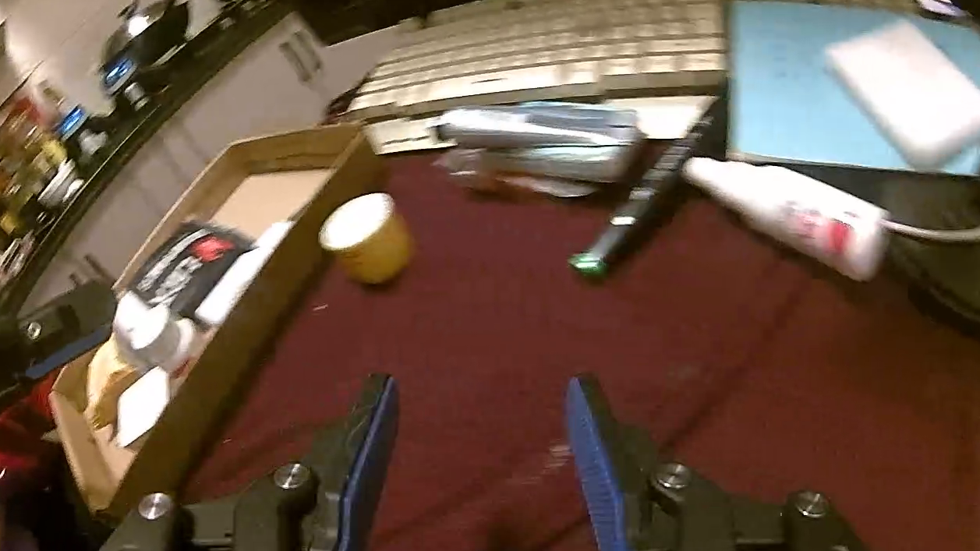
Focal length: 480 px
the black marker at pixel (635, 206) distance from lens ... 21 cm.
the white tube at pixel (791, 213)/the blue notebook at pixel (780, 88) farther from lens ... The blue notebook.
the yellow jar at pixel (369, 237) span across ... 4 cm.
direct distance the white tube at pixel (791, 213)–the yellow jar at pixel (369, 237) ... 19 cm.
